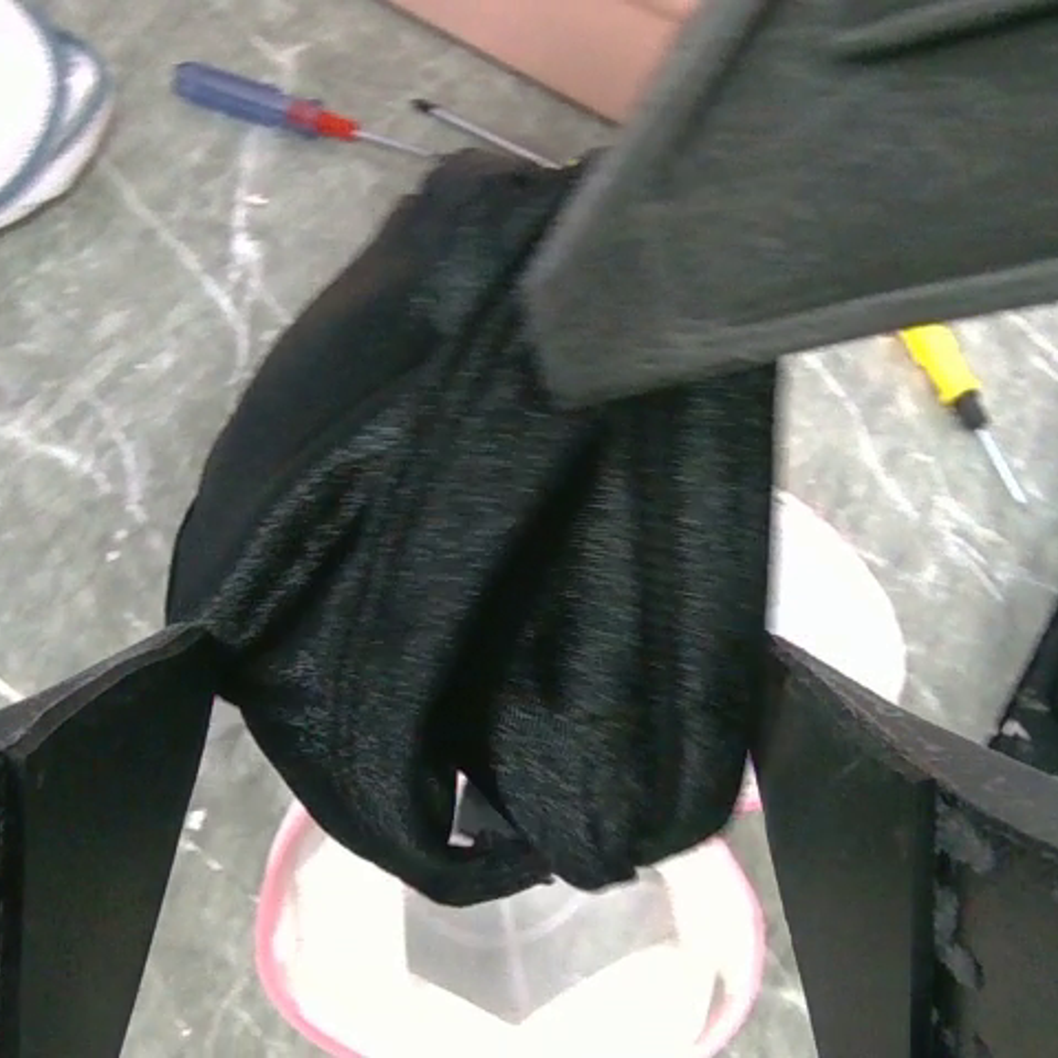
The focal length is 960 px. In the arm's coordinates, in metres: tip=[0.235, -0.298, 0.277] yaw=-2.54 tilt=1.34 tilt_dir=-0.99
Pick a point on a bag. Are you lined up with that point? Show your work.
Bag: pixel (472, 560)
Spot straight below the gripper: (474, 646)
Error right in the image ≈ -0.005 m
Error up in the image ≈ -0.009 m (measured in the arm's xy plane; from this camera angle, the point appears above the landing spot)
Image right, in the arm's axes = (cos(yaw), sin(yaw)) = (cos(-2.54), sin(-2.54)) = (-0.824, -0.566)
Image up, in the arm's axes = (-sin(yaw), cos(yaw)) = (0.566, -0.824)
Move = error right · image right + error up · image up = -0.005 · (-0.824, -0.566) + (-0.009) · (0.566, -0.824) = (-0.001, 0.010) m
Target = tip + move = (0.235, -0.298) + (-0.001, 0.010) = (0.234, -0.288) m
Distance to move = √((-0.001)² + 0.010²) = 0.010 m
Lined up (within 0.02 m)? 0.010 < 0.02, so yes
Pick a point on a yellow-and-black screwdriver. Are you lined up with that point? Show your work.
Yellow-and-black screwdriver: pixel (959, 386)
Spot straight below the gripper: (474, 646)
Error right in the image ≈ 0.261 m
Error up in the image ≈ 0.235 m
Image right, in the arm's axes = (cos(yaw), sin(yaw)) = (cos(-2.54), sin(-2.54)) = (-0.824, -0.566)
Image up, in the arm's axes = (-sin(yaw), cos(yaw)) = (0.566, -0.824)
Move = error right · image right + error up · image up = 0.261 · (-0.824, -0.566) + 0.235 · (0.566, -0.824) = (-0.082, -0.341) m
Target = tip + move = (0.235, -0.298) + (-0.082, -0.341) = (0.153, -0.639) m
Distance to move = √((-0.082)² + (-0.341)²) = 0.351 m
Lined up (within 0.02 m)? 0.351 ≥ 0.02, so no
